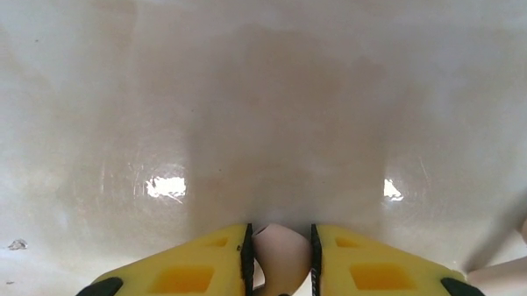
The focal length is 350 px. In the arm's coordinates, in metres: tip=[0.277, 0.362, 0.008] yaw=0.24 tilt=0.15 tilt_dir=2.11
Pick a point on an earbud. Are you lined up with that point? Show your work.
Earbud: pixel (281, 255)
Going straight down, the gripper lands at: (283, 241)
Gap right in the picture: about -0.001 m
Gap up in the picture: about 0.001 m
Picture right, in the arm's axes = (cos(yaw), sin(yaw)) = (cos(0.24), sin(0.24)) = (0.971, 0.238)
Picture up, in the arm's axes = (-sin(yaw), cos(yaw)) = (-0.238, 0.971)
Move = gap right * picture right + gap up * picture up = -0.001 * (0.971, 0.238) + 0.001 * (-0.238, 0.971) = (-0.001, 0.001) m
Target = tip + move = (0.277, 0.362) + (-0.001, 0.001) = (0.276, 0.363) m
Length of the move = sqrt((-0.001)^2 + 0.001^2) = 0.001 m
Lined up (within 0.02 m)? 0.001 < 0.02, so yes
